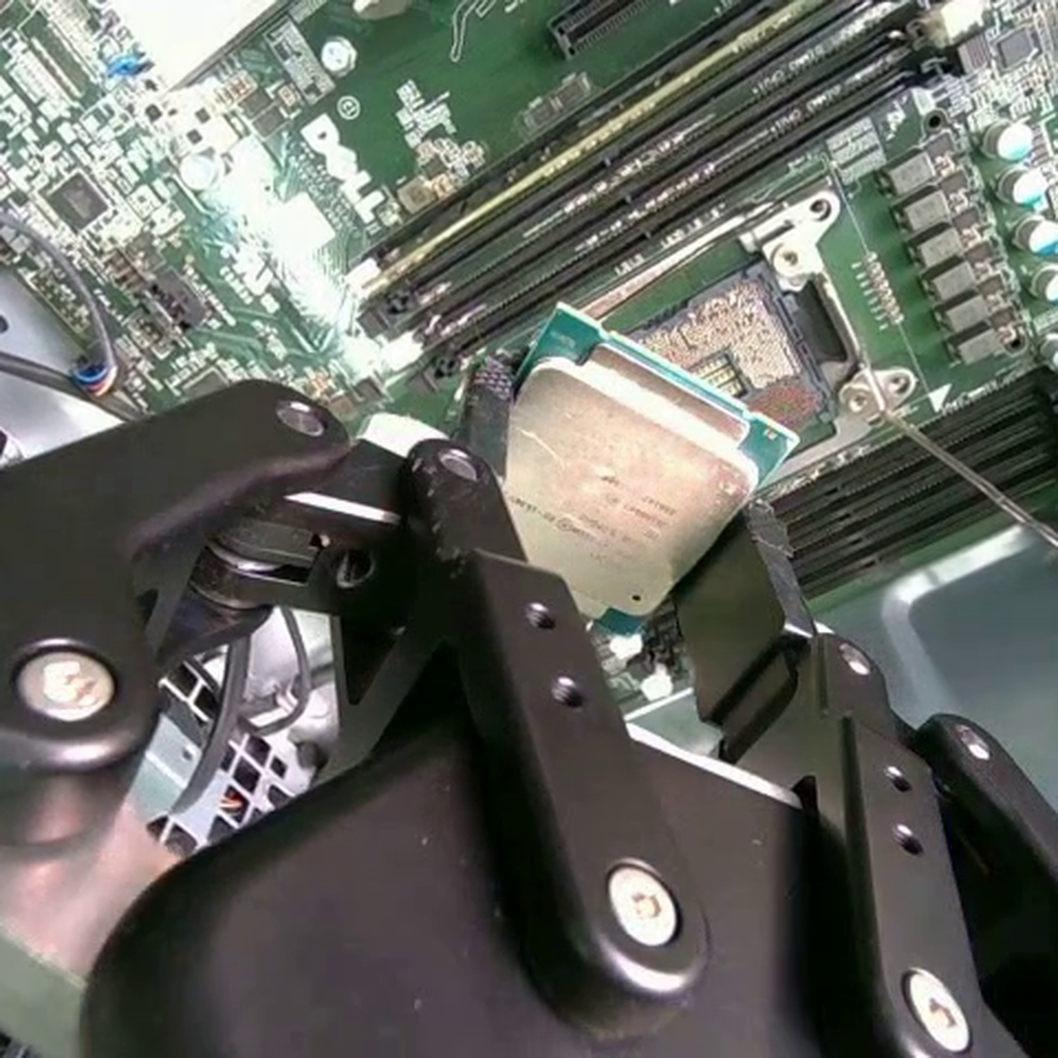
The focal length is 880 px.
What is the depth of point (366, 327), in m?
0.22
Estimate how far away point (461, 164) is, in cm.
21.8
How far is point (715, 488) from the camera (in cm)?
14.8
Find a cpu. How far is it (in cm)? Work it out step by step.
Position in the image: (620, 474)
Edges: (510, 418), (714, 537)
Size in the image = sqrt((714 - 510)^2 + (537 - 418)^2) = 236 px
Real size: about 4.2 cm
Distance = focal length * real size / size in the image = 880 * 4.2 / 236 = 15.7 cm
